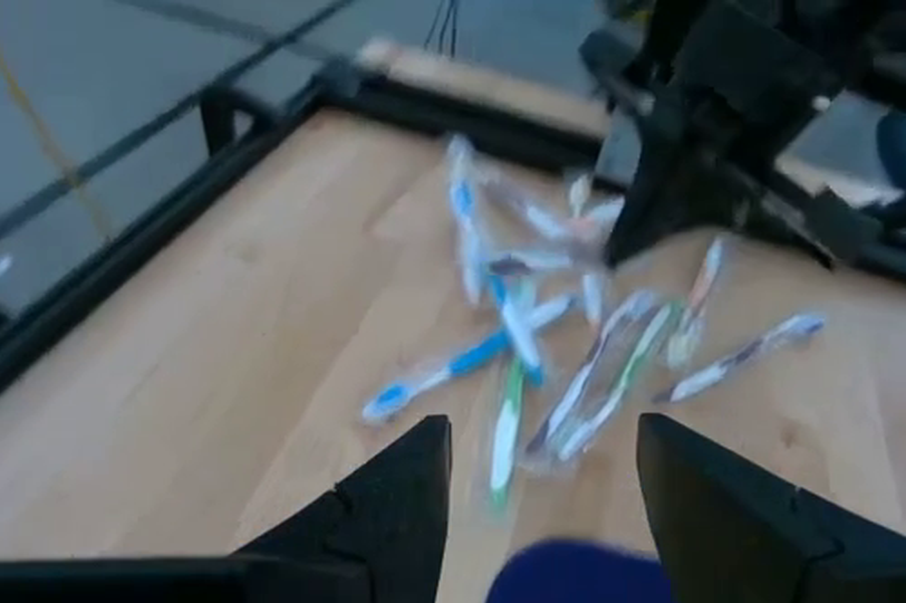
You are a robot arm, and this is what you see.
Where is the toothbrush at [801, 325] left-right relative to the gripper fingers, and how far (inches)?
9.3 inches right
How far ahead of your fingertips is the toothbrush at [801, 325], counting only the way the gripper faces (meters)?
0.337 meters
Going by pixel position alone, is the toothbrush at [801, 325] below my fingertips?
no
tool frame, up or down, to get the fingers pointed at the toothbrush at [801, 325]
down
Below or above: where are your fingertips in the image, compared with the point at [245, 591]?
above
